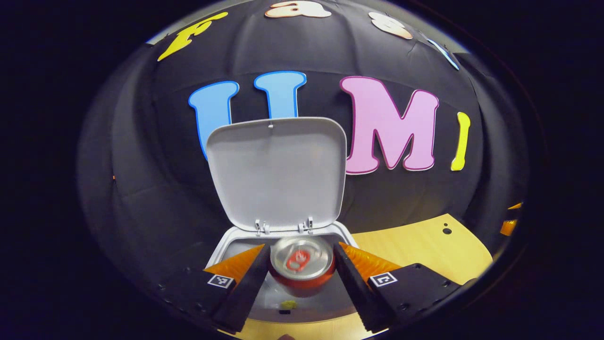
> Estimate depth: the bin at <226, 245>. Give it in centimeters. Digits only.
20.5
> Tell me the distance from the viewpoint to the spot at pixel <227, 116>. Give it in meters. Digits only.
0.329
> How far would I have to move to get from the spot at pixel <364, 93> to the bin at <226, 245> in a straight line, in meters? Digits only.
0.484
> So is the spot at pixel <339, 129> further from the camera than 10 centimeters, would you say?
Yep
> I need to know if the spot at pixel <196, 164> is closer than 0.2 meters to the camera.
Nope
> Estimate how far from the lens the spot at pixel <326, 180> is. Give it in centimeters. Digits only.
22.1
